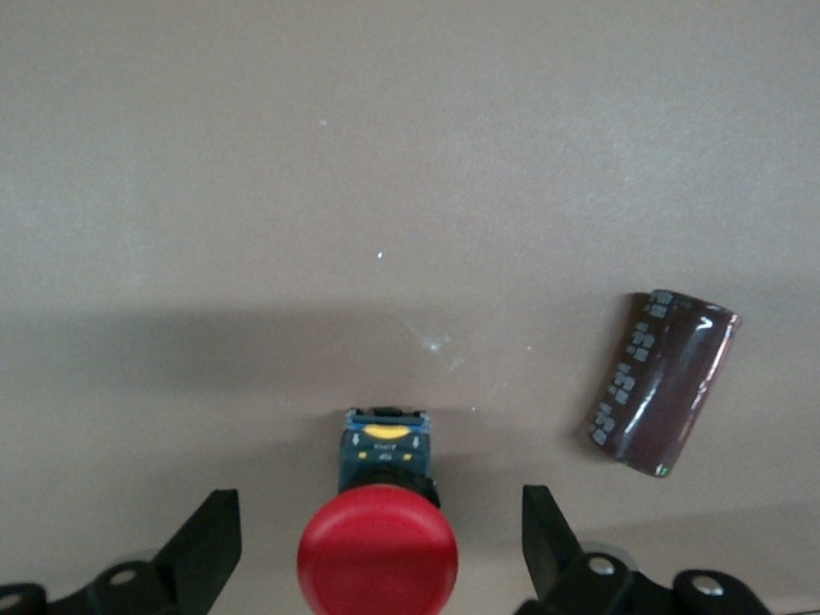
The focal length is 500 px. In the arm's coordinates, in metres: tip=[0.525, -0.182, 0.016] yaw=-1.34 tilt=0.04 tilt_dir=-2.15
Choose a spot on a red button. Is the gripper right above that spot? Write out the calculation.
Red button: pixel (378, 561)
Going straight down, the gripper lands at: (382, 500)
Gap right in the picture ~ 0.000 m
Gap up in the picture ~ 0.010 m (measured in the arm's xy plane; from this camera angle, the point appears below the landing spot)
Picture right, in the arm's axes = (cos(yaw), sin(yaw)) = (cos(-1.34), sin(-1.34)) = (0.229, -0.973)
Picture up, in the arm's axes = (-sin(yaw), cos(yaw)) = (0.973, 0.229)
Move = gap right * picture right + gap up * picture up = 0.000 * (0.229, -0.973) + 0.010 * (0.973, 0.229) = (0.010, 0.002) m
Target = tip + move = (0.525, -0.182) + (0.010, 0.002) = (0.535, -0.180) m
Distance to move = sqrt(0.010**2 + 0.002**2) = 0.010 m
Lined up (within 0.02 m)? 0.010 < 0.02, so yes
